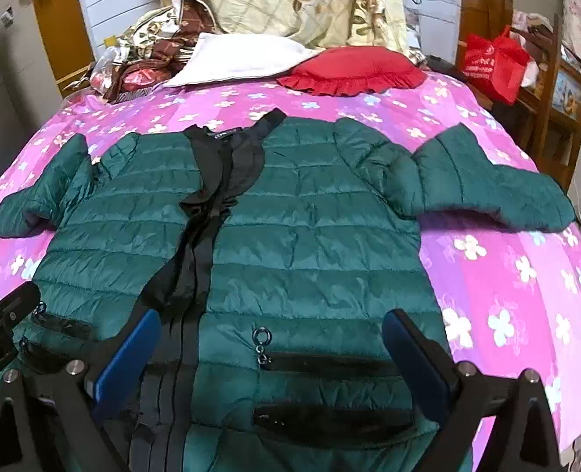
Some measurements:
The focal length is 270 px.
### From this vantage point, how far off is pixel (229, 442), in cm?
13.4 centimeters

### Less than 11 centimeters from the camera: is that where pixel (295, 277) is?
No

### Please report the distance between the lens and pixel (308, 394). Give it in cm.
16.1 centimeters

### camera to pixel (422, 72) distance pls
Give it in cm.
62.2 centimeters

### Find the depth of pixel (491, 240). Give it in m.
0.274 meters

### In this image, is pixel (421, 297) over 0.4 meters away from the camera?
No

